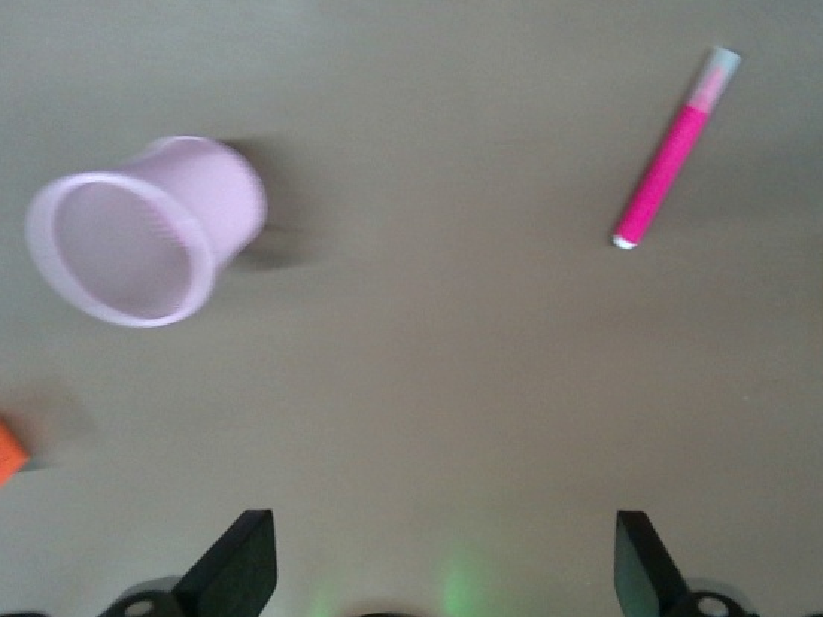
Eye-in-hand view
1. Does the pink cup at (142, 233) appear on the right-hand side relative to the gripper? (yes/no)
No.
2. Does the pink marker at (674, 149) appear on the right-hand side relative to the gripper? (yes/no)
Yes.
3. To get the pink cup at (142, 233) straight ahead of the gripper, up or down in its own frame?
Up.
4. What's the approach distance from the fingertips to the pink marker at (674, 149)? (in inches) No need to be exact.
9 in.
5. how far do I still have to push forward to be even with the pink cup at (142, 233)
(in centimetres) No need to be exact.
23 cm.
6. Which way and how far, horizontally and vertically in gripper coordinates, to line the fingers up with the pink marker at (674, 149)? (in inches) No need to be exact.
Right 5 in; up 6 in.
